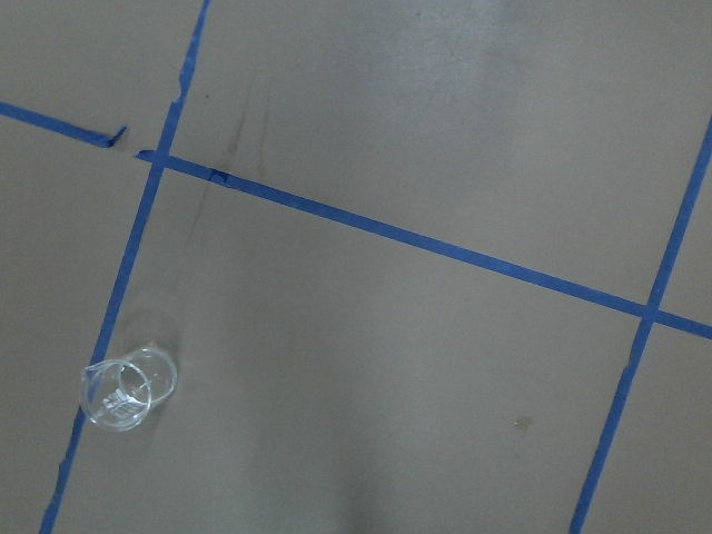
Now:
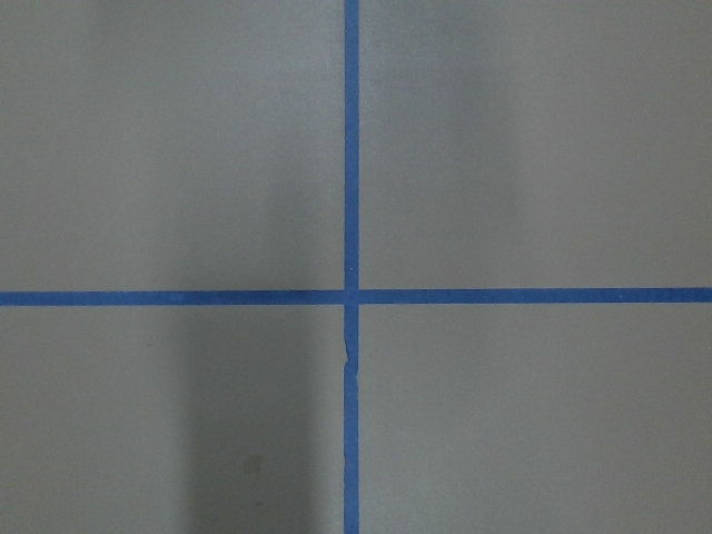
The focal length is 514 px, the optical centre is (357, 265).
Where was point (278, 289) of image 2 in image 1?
[591, 288]
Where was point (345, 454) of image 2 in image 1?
[600, 439]
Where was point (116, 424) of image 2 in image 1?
[418, 356]
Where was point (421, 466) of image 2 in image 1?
[657, 467]
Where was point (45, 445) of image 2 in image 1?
[351, 354]
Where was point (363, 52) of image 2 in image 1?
out of view
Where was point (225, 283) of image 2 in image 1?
[547, 267]
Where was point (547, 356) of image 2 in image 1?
out of view
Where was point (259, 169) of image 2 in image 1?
[608, 179]
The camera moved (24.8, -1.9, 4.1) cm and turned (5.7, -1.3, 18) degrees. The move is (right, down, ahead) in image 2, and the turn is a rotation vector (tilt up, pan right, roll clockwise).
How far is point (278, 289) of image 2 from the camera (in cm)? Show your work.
In image 1: (591, 288)
Lens distortion: small
Corrected for the turn = (591, 288) rotated by (-5.7, 1.3, -18) degrees = (609, 263)
Disparity in x = 609 − 278 = 331 px
Pixels from centre = 609 − 357 = 252 px
Depth = (focal length × move right − pixels from centre × move ahead) ÷ disparity = (514 × 24.8 − 252 × 4.1) ÷ 331 = (12747.2 − 1033.2) ÷ 331 = 11714 ÷ 331 = 35.4 cm
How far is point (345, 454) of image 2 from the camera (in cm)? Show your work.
In image 1: (600, 439)
Lens distortion: small
Corrected for the turn = (600, 439) rotated by (-5.7, 1.3, -18) degrees = (674, 409)
Disparity in x = 674 − 345 = 329 px
Pixels from centre = 674 − 357 = 317 px
Depth = (focal length × move right − pixels from centre × move ahead) ÷ disparity = (514 × 24.8 − 317 × 4.1) ÷ 329 = (12747.2 − 1299.7) ÷ 329 = 11447.5 ÷ 329 = 34.8 cm
